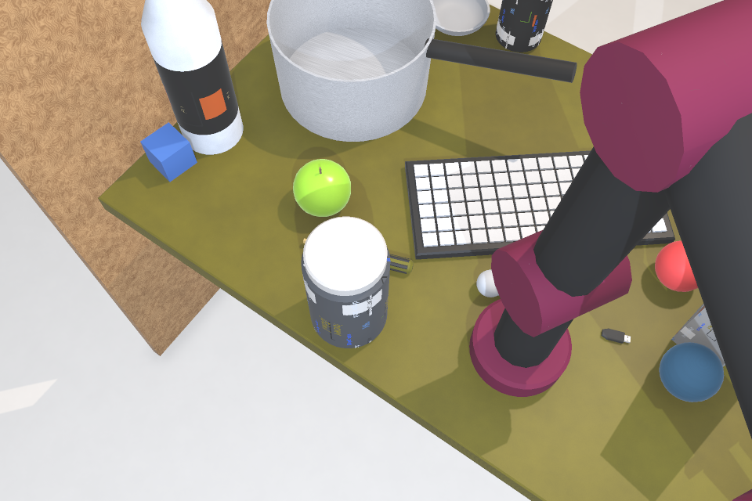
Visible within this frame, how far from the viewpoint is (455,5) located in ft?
3.267

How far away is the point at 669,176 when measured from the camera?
34.0cm

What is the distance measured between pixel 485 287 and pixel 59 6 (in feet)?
2.106

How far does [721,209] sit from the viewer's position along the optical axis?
329mm

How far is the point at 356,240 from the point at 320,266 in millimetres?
42

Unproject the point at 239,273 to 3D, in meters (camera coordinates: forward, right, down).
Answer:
(0.803, -0.155, 0.026)

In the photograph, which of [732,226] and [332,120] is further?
[332,120]

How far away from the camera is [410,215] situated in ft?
2.737

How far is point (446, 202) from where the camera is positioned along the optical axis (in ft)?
2.731

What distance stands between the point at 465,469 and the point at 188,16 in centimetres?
117.3

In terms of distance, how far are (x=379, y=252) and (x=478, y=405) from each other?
8.19 inches

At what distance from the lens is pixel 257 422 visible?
1.594 m

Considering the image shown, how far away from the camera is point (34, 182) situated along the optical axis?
1024 millimetres

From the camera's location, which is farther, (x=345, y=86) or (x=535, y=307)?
(x=345, y=86)

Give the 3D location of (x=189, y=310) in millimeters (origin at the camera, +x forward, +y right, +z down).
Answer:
(1667, -441, 141)

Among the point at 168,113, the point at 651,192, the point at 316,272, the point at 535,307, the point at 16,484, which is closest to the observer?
the point at 651,192

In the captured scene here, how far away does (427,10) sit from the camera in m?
0.864
